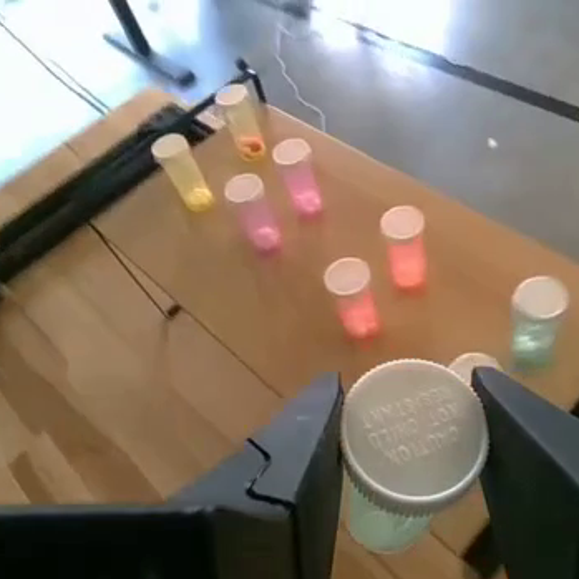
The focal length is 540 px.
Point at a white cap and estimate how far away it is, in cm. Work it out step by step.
Position in the image: (413, 440)
Edge pixels: (414, 360), (414, 515)
Span in pixels = 515 - 360 = 155 px
True span ~ 2.6 cm
Depth = focal length * true span / span in pixels = 540 * 2.6 / 155 = 9.1 cm
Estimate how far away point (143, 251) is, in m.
0.433
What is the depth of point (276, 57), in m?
2.328
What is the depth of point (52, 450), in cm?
50.9
